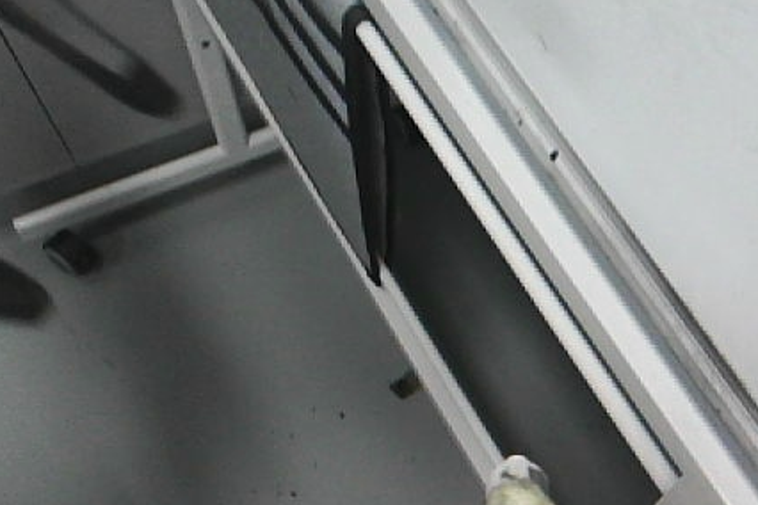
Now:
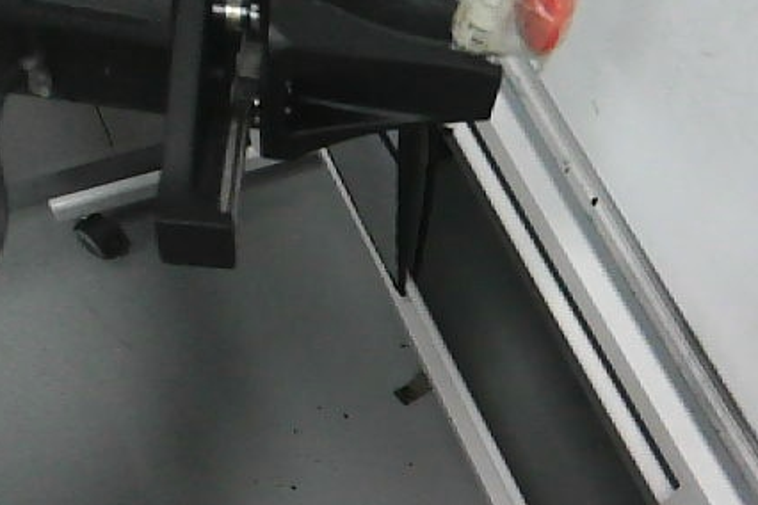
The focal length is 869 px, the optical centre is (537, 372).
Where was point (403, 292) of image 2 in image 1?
[378, 282]
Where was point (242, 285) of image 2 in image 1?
[222, 293]
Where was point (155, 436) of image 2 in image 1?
[146, 454]
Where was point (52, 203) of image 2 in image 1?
[17, 223]
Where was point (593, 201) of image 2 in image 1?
[552, 156]
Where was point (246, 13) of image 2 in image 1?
out of view
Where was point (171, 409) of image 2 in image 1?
[160, 425]
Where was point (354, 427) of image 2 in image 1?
[352, 427]
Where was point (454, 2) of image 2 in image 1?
out of view
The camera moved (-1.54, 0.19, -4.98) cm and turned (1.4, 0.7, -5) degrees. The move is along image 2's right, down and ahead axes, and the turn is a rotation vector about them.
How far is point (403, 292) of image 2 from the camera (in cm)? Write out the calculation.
Match in image 1: (378, 282)
Lens distortion: small
Corrected for the turn = (378, 282) rotated by (-1.4, -0.7, 5) degrees = (375, 289)
Disparity in x = 375 - 403 = -28 px
Pixels from centre = 375 - 537 = -162 px
Depth = (focal length * move right - pixels from centre * move ahead) / disparity = (869 * (-1.54) - (-162) * (-4.98)) / (-28) = (-1338.26 - 806.76) / (-28) = -2145.02 / (-28) = 76.6 cm
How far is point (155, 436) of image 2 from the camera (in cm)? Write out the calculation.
Match in image 1: (146, 454)
Lens distortion: small
Corrected for the turn = (146, 454) rotated by (-1.4, -0.7, 5) degrees = (126, 441)
Disparity in x = 126 - 155 = -29 px
Pixels from centre = 126 - 537 = -411 px
Depth = (focal length * move right - pixels from centre * move ahead) / disparity = (869 * (-1.54) - (-411) * (-4.98)) / (-29) = (-1338.26 - 2046.78) / (-29) = -3385.04 / (-29) = 116.7 cm
